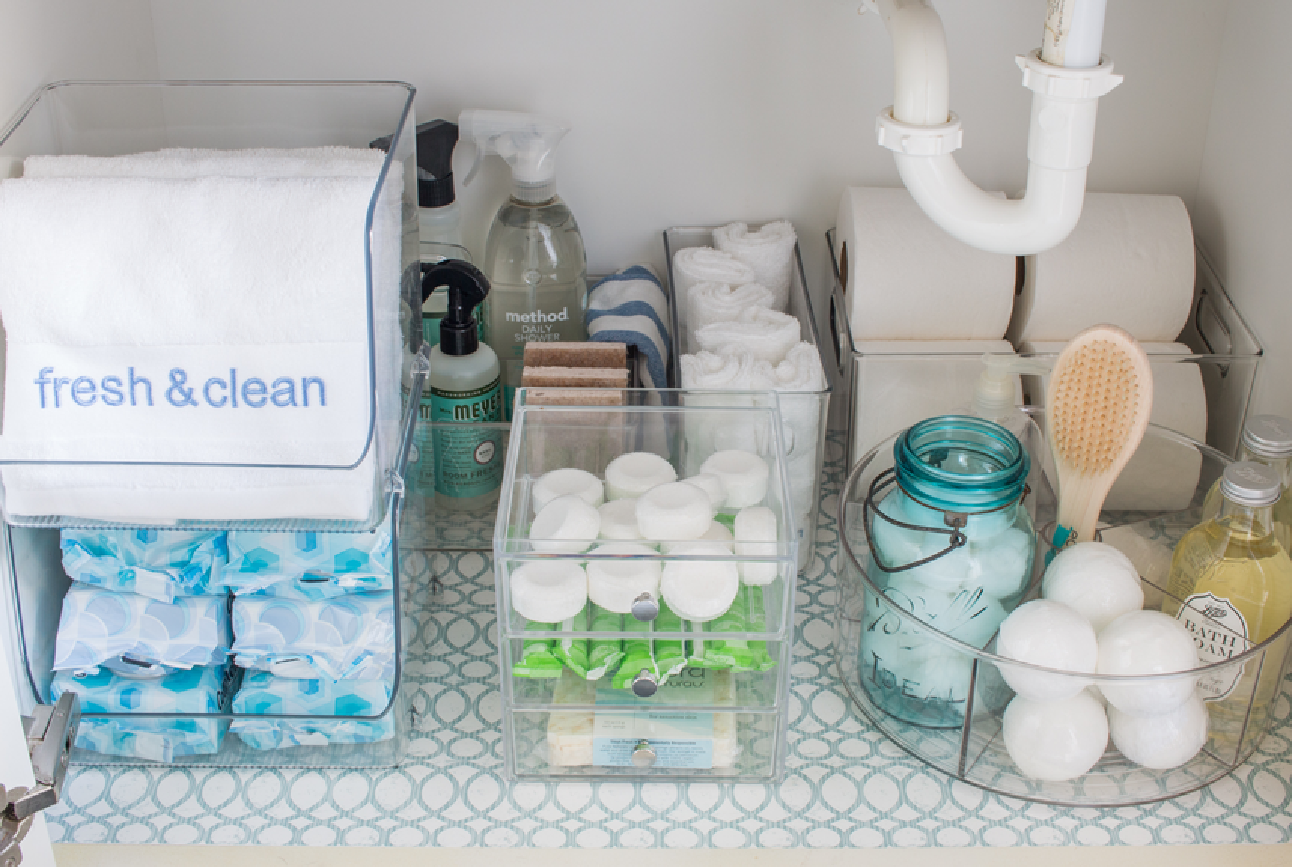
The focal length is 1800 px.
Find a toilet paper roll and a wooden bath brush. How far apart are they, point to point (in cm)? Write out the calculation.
Toilet paper roll: at (1112, 273), depth ≈ 112.9 cm
Wooden bath brush: at (1095, 422), depth ≈ 100.4 cm
Gap across the image ≈ 10.3 cm
Depth gap = 112.9 - 100.4 = 12.5 cm
Straight-line distance = √(gap across the image² + depth gap²) = √(10.3² + 12.5²) = 16.2 cm
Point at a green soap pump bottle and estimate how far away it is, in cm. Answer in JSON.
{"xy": [463, 395], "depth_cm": 111.0}
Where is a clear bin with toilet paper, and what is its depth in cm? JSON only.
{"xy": [956, 366], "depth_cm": 111.3}
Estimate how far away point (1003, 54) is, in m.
1.175
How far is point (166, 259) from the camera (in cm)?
90.8
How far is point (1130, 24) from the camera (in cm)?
116.6
